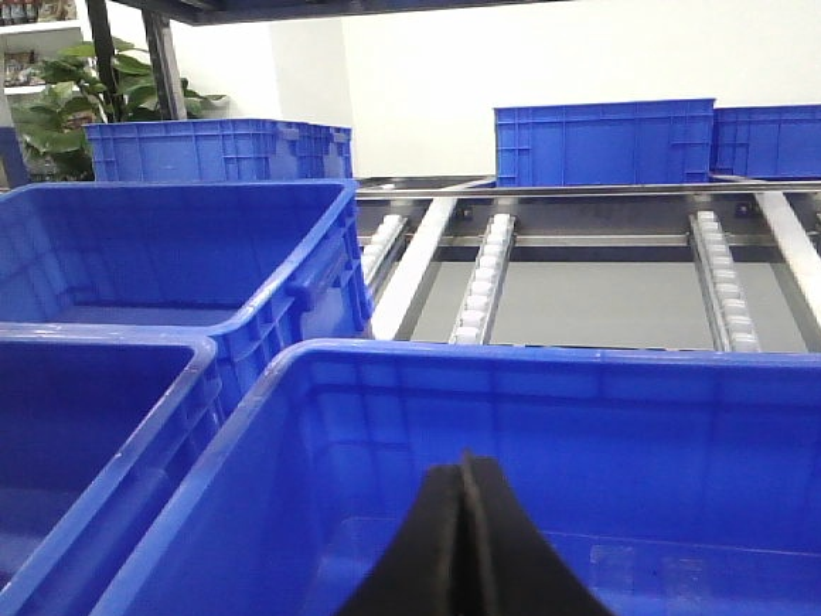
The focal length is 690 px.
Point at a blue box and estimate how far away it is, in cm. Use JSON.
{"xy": [249, 265], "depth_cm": 81.6}
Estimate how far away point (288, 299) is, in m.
0.577
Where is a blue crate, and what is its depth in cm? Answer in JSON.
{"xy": [633, 142], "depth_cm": 130.1}
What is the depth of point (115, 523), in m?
0.370
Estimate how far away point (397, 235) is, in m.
1.017
